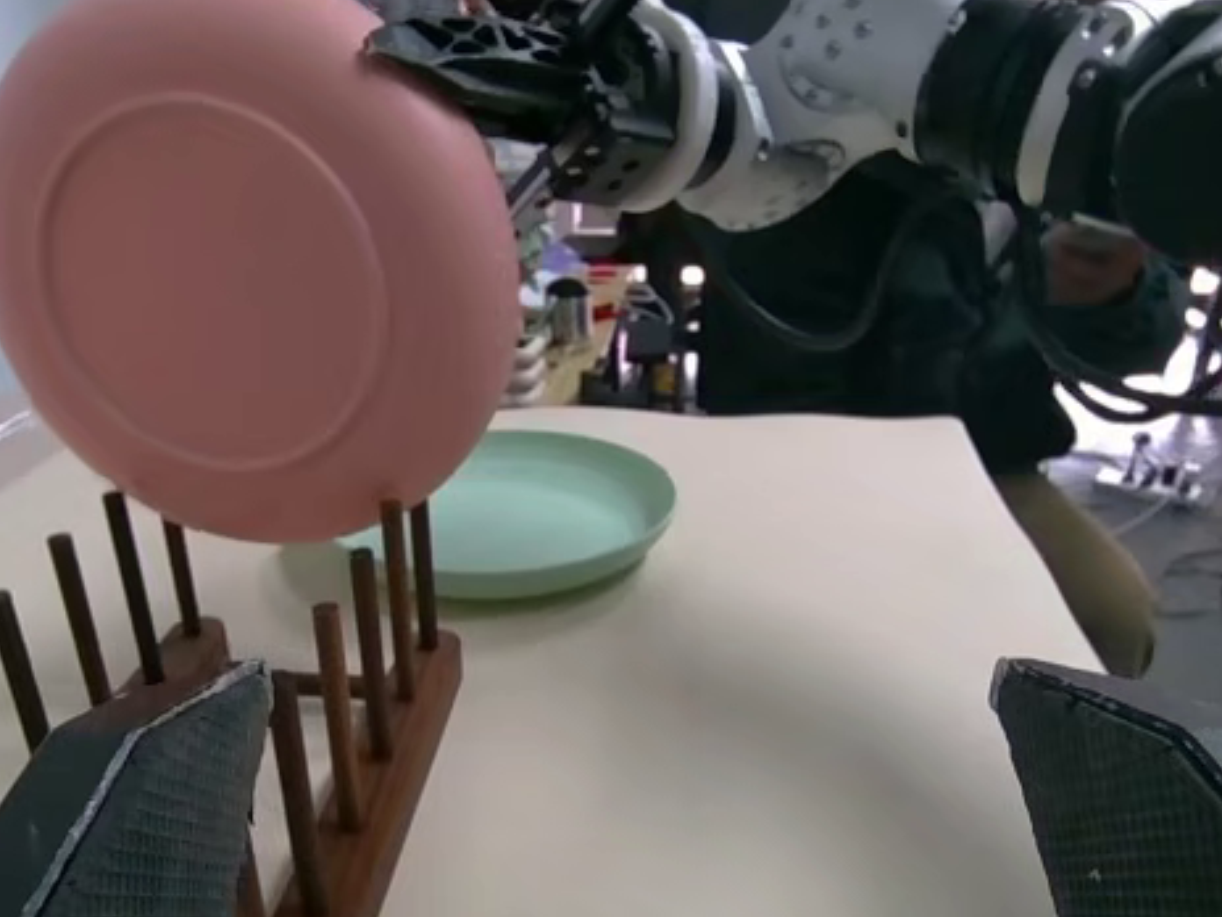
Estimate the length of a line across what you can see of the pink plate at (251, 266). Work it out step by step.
Physical span ≈ 17.5 cm
Opposite edges: (46, 29), (439, 483)
Span in the image = √((439 - 46)² + (483 - 29)²) = 600 px
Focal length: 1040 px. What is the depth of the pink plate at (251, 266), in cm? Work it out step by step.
Distance from the camera = focal length · physical span / span in the image = 1040 · 17.5 / 600 = 30.3 cm
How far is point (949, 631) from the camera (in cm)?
44.4
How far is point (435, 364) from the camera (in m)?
0.324
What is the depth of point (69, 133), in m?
0.295
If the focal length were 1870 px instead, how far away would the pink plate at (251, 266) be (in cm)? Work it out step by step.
Distance from the camera = focal length · physical span / span in the image = 1870 · 17.5 / 600 = 54.5 cm
